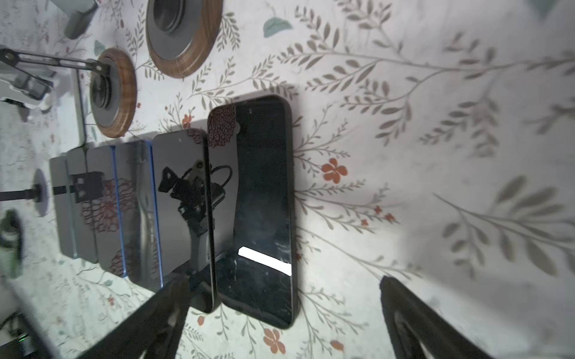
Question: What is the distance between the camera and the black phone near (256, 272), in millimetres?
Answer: 146

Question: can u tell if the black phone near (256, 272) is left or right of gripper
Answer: left

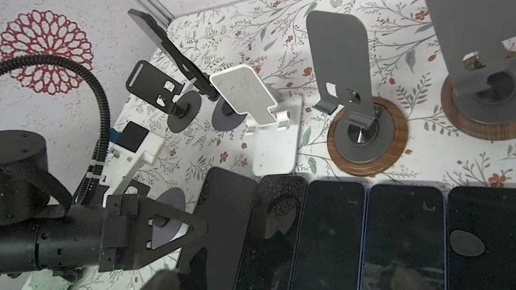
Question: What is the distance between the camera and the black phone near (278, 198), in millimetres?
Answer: 370

